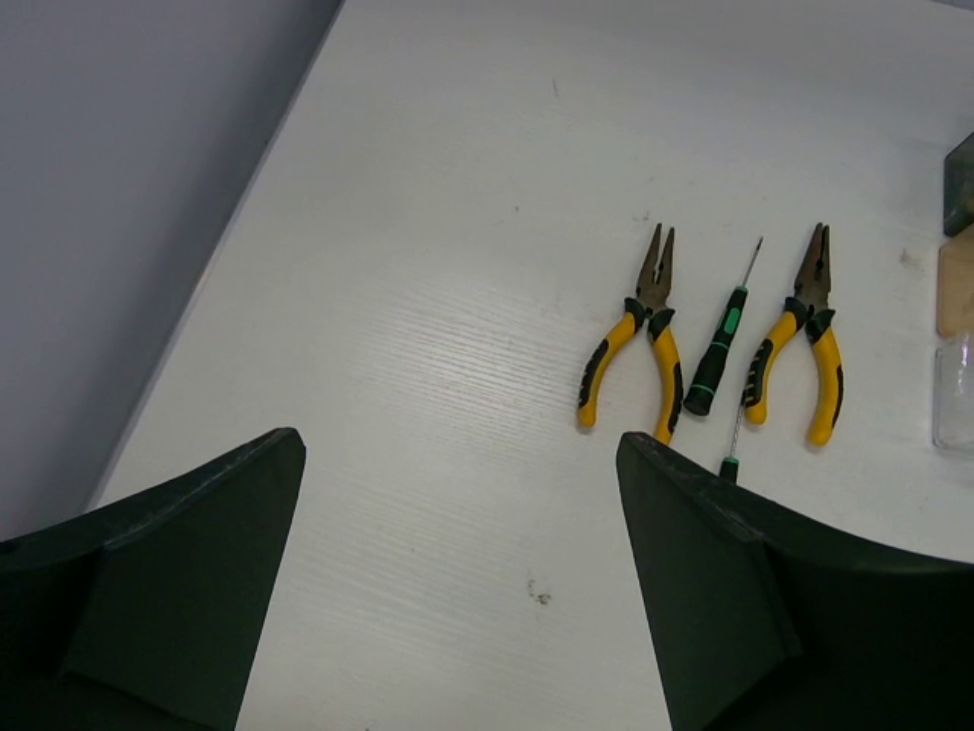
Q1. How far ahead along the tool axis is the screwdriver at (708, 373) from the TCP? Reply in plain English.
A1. Something like 17 cm.

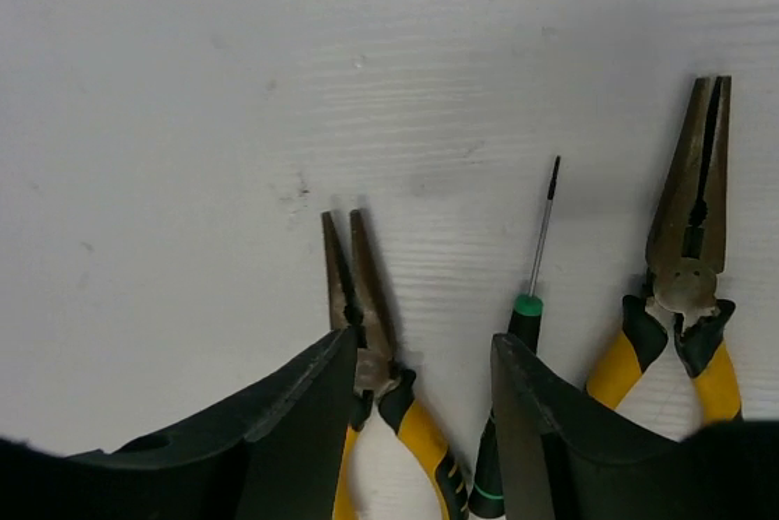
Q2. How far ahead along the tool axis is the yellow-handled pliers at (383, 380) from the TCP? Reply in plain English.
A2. Something like 2 cm.

